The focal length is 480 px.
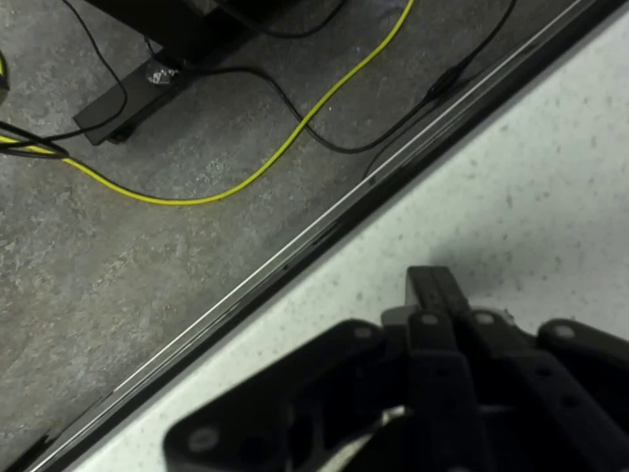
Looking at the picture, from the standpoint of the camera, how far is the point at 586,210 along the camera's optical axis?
16.7cm

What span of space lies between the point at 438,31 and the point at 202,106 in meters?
0.523

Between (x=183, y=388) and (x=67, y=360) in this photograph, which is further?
(x=67, y=360)

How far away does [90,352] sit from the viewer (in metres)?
1.181

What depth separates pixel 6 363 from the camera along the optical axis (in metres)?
1.205

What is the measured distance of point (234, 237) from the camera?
1.100 m

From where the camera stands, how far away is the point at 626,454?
2.82 inches

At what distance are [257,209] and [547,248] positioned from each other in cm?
93.9

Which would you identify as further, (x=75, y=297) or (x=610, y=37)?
(x=75, y=297)

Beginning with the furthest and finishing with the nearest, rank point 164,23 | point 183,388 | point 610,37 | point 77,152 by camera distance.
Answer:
point 77,152 → point 164,23 → point 183,388 → point 610,37

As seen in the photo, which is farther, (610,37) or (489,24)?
(489,24)

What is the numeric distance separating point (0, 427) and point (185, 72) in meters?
0.990

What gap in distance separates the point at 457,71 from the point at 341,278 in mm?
927

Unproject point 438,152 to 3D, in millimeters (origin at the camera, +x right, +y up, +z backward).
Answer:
(50, 34, -191)

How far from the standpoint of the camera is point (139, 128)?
3.528 feet

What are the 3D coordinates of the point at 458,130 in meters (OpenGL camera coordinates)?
(0.058, 0.042, -0.190)

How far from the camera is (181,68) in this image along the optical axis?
3.238 feet

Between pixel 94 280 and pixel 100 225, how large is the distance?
0.132 meters

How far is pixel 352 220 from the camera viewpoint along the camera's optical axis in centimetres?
20.7

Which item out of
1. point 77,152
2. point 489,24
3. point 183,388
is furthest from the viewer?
point 77,152

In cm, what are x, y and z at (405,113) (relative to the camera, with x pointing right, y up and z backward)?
(19.3, 26.0, -101.3)

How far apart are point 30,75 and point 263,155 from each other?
53.0 centimetres

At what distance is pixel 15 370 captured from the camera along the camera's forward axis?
120.7 cm
